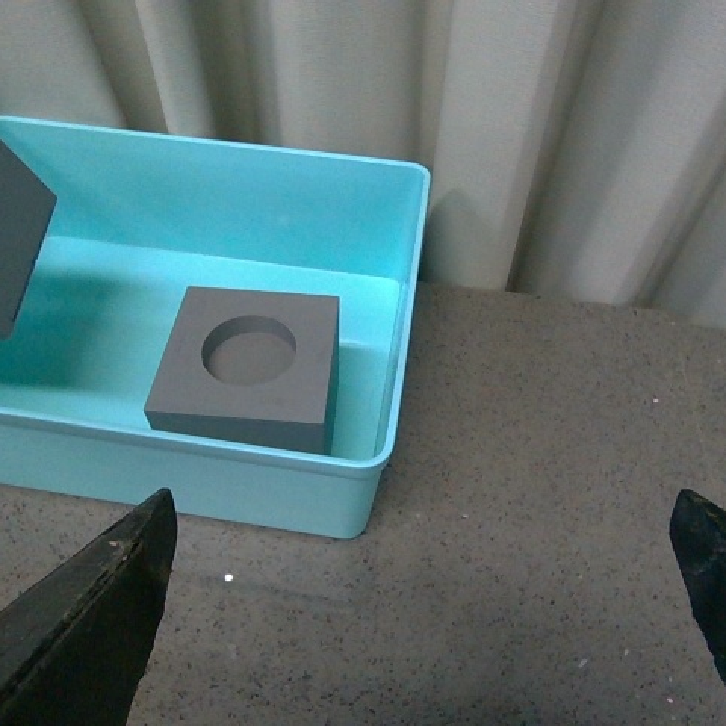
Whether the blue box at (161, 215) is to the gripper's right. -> nope
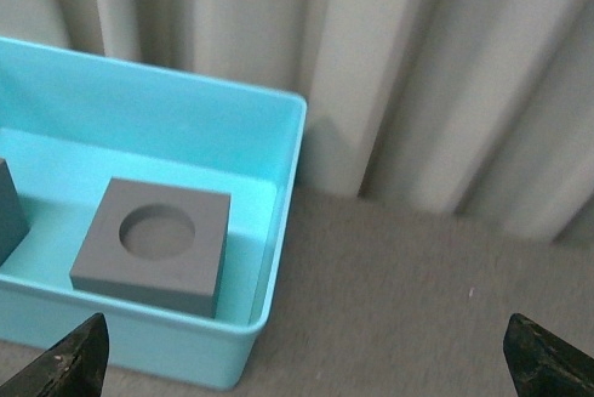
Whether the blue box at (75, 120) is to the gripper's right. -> nope
